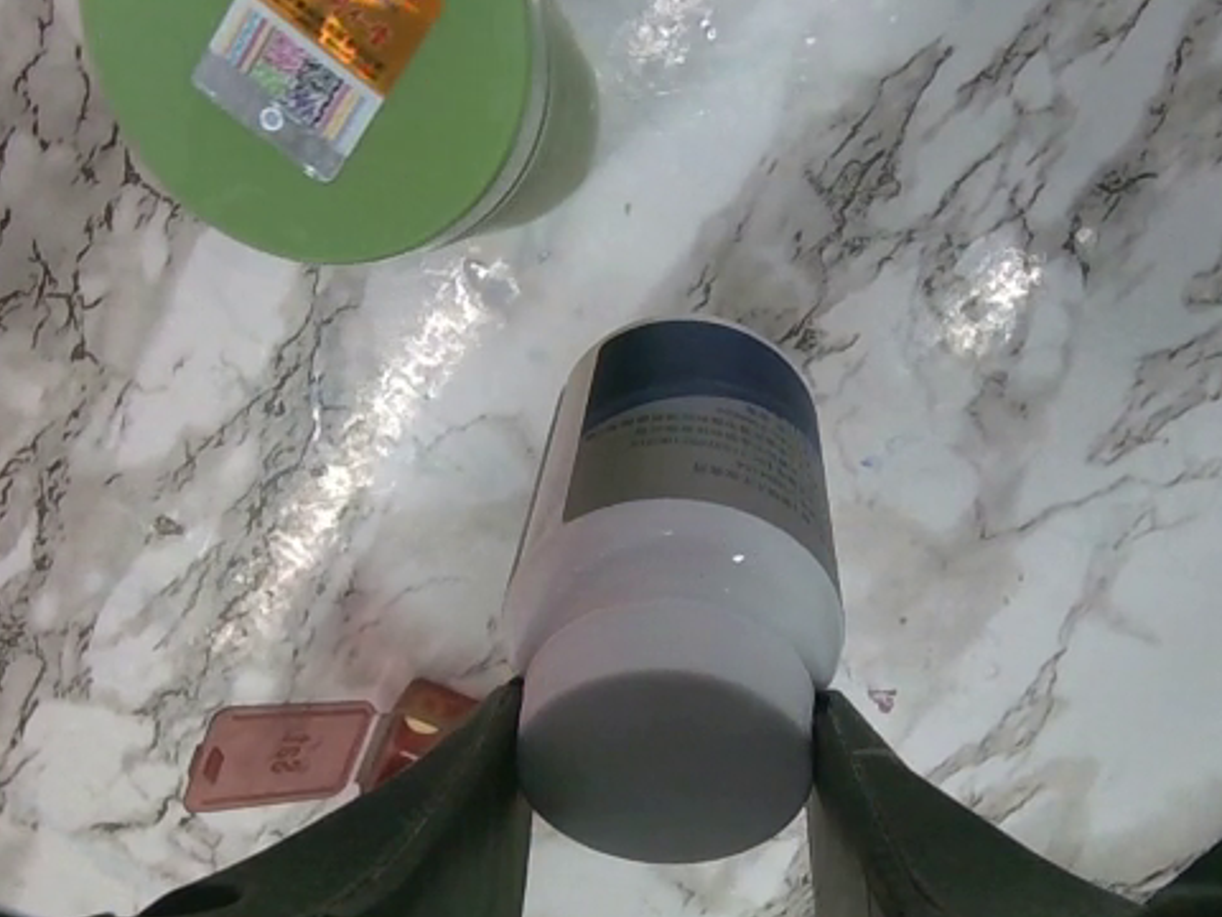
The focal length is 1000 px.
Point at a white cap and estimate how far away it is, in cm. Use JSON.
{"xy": [668, 709], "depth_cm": 12.1}
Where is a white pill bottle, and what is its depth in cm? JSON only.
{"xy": [673, 594], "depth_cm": 12.6}
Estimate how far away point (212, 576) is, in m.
0.244
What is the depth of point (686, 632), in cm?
12.2
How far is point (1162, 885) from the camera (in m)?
0.292
